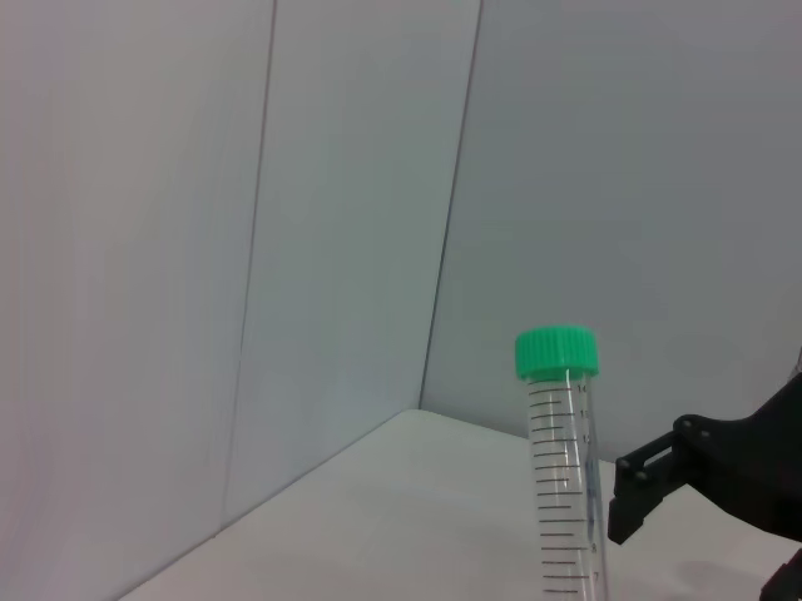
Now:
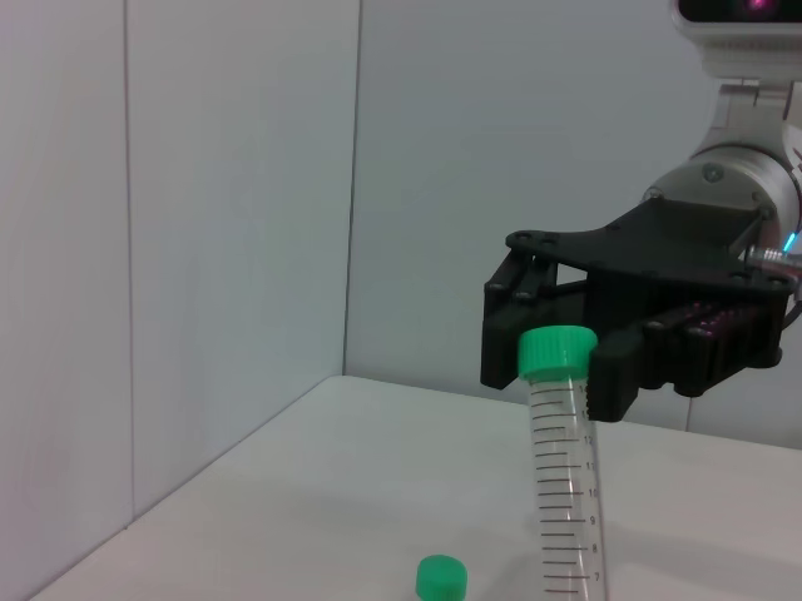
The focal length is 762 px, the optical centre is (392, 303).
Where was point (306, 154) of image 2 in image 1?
[407, 199]
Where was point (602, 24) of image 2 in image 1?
[709, 96]
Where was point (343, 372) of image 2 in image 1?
[420, 405]
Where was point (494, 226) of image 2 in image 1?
[581, 281]
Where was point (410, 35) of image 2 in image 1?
[516, 92]
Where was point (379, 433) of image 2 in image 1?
[450, 474]
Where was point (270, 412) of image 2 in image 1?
[347, 441]
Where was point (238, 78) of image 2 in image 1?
[356, 129]
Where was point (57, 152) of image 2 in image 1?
[198, 194]
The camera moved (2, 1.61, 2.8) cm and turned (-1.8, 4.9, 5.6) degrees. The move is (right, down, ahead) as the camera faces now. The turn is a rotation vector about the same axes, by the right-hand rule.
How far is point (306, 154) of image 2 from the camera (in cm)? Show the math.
In image 1: (407, 199)
Lens distortion: small
Corrected for the turn = (407, 199) rotated by (1.8, -4.9, -5.6) degrees = (330, 176)
Disparity in x = 330 - 306 = 24 px
Pixels from centre = 330 - 392 = -62 px
Depth = (focal length · move right - pixels from centre · move ahead) / disparity = (762 · 2 - (-62) · 2.8) / 24 = (1524 - (-173.6)) / 24 = 1697.6 / 24 = 70.7 cm
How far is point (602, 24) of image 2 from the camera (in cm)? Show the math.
In image 1: (709, 96)
Lens distortion: small
Corrected for the turn = (709, 96) rotated by (1.8, -4.9, -5.6) degrees = (616, 50)
Disparity in y = 50 - 24 = 26 px
Pixels from centre = 50 - 303 = -253 px
Depth = (focal length · move down - pixels from centre · move ahead) / disparity = (762 · 1.61 - (-253) · 2.8) / 26 = (1226.82 - (-708.4)) / 26 = 1935.22 / 26 = 74.4 cm
